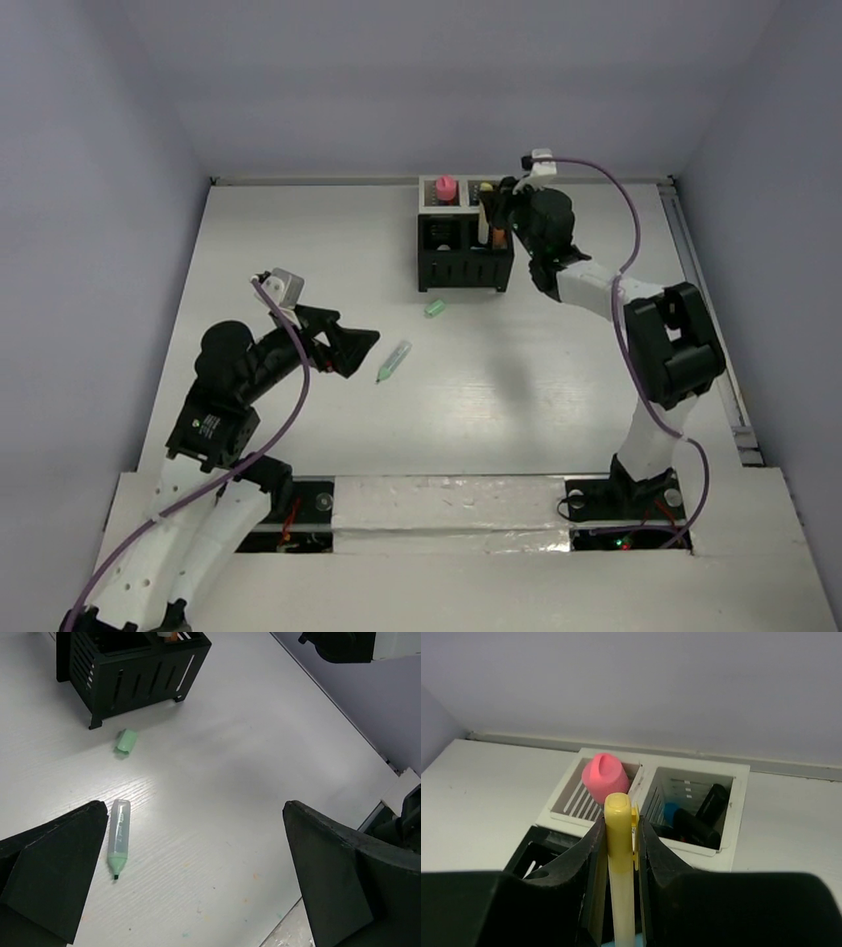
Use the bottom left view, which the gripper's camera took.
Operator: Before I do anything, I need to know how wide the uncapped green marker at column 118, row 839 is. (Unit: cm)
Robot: Just about 2.5 centimetres.
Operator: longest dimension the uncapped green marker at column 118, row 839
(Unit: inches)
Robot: Best guess, 4.1 inches.
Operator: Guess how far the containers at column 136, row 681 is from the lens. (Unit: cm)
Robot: Its depth is about 41.5 centimetres.
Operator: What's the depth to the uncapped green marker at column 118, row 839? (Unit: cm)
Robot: Around 38.1 centimetres.
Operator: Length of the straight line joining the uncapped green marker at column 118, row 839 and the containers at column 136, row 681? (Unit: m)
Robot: Straight line: 0.216 metres.
